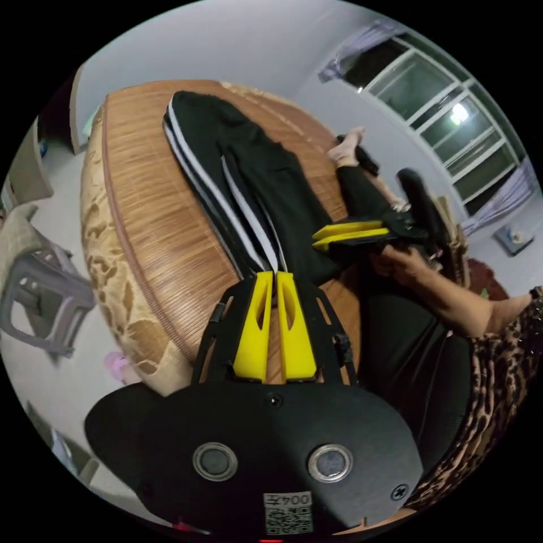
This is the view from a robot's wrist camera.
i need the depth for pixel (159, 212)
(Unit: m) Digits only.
0.224

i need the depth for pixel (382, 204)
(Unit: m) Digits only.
0.455

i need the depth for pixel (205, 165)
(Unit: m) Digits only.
0.272

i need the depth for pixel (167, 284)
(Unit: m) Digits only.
0.199

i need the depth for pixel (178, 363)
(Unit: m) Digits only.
0.175

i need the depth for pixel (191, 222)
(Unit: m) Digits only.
0.248

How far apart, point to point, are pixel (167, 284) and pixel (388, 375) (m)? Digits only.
0.452

